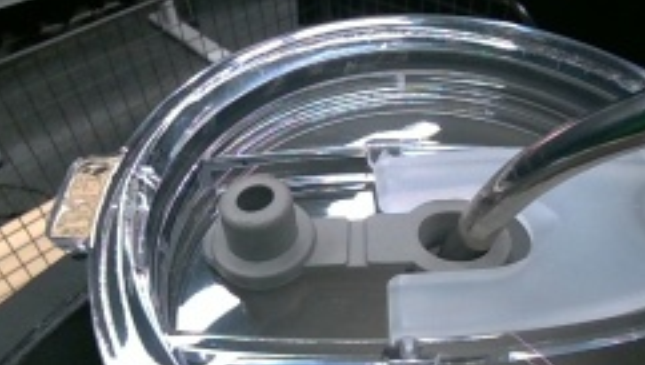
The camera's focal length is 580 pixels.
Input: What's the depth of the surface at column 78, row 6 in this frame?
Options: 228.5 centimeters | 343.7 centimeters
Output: 228.5 centimeters
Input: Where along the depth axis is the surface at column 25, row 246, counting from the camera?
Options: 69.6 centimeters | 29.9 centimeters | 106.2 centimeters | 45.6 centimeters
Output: 45.6 centimeters
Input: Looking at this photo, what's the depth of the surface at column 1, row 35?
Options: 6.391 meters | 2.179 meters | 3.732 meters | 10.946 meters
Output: 2.179 meters
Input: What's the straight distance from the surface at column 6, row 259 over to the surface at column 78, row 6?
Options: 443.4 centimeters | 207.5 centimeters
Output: 207.5 centimeters
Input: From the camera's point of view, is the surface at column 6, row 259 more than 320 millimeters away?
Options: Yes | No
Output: Yes
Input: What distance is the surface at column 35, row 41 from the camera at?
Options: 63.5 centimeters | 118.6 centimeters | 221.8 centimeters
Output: 221.8 centimeters
